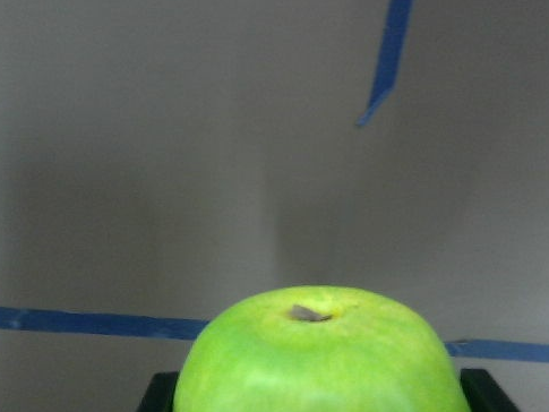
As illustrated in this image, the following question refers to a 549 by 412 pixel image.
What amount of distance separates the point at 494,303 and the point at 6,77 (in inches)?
9.45

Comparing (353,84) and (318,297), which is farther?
(353,84)

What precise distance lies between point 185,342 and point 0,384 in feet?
0.271

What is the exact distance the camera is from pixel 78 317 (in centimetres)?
23.0

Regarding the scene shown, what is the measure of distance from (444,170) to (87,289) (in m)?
0.167

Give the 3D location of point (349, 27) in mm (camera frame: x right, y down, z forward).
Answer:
(31, -75, 219)

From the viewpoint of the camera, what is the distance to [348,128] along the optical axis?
22.8 cm

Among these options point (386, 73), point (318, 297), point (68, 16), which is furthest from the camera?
point (386, 73)

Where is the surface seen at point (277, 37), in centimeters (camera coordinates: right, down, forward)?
(0.1, -7.0, 21.6)

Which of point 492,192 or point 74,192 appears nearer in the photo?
point 74,192

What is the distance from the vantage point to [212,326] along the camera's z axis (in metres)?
0.161

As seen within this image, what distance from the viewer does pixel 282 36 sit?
0.710ft

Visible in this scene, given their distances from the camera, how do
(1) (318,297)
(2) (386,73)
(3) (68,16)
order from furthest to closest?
(2) (386,73) > (3) (68,16) > (1) (318,297)

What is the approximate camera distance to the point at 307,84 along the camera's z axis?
22.2 centimetres

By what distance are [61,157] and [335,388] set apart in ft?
0.492

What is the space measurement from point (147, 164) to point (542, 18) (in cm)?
18.3

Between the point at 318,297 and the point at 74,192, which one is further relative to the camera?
the point at 74,192

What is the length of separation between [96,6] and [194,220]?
94 mm

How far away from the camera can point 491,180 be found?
0.243 metres

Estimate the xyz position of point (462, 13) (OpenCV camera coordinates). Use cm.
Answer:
(8.1, -8.3, 22.4)

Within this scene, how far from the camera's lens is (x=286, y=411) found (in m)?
0.124

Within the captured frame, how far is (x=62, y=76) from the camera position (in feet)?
0.686

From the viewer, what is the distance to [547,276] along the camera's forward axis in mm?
257
